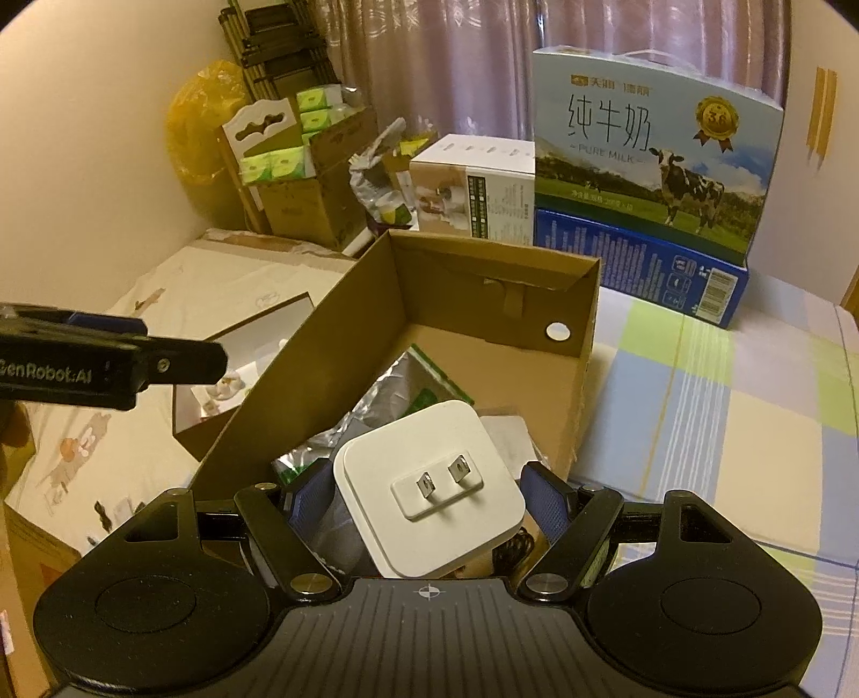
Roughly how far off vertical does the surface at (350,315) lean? 1°
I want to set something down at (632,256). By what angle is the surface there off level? 89°
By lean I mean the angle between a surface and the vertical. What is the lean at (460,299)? 1°
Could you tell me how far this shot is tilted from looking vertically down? 44°
